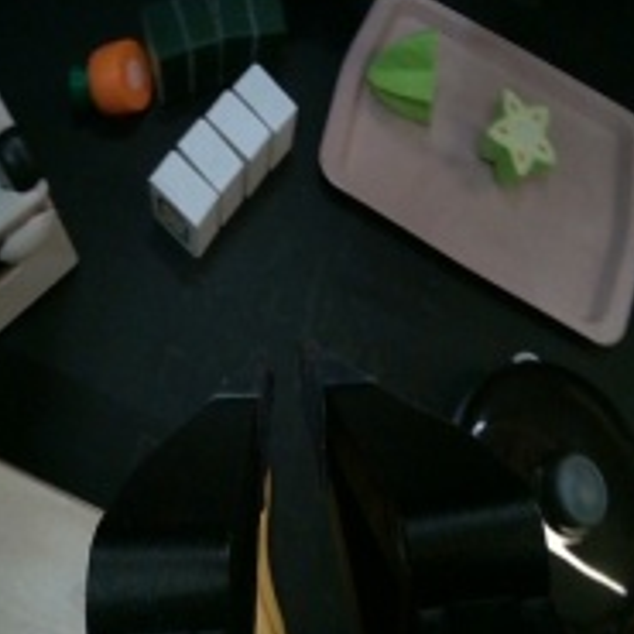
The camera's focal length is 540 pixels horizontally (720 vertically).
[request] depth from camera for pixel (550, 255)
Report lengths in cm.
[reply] 35.6 cm.
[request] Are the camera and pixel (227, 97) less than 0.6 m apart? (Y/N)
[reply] Y.
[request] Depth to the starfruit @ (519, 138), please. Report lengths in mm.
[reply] 338 mm.
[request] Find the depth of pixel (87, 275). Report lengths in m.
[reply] 0.308 m.
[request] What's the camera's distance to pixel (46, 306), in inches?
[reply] 11.8 in.
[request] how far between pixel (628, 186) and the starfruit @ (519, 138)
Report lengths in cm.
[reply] 9.1 cm.
